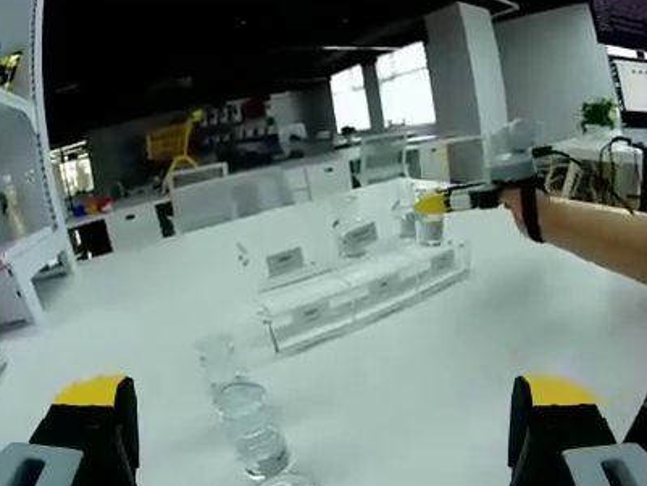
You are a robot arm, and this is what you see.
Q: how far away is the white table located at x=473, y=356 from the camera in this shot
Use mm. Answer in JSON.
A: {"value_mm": 348}
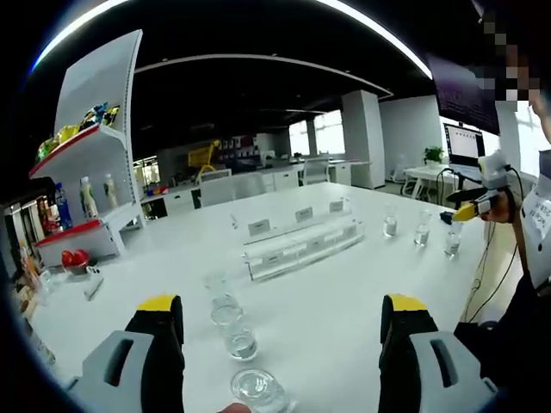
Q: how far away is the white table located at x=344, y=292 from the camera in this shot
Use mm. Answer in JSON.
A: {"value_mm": 306}
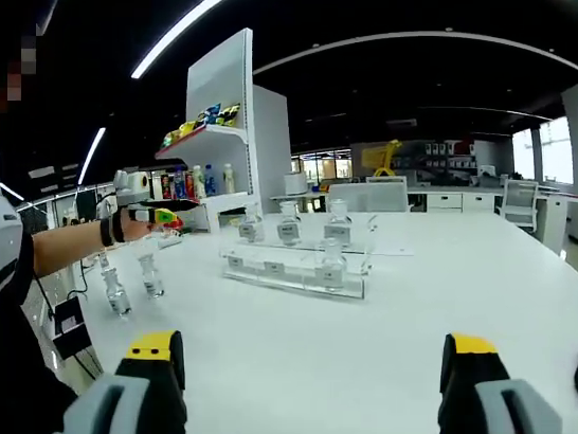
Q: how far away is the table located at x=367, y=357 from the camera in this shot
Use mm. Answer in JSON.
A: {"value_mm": 211}
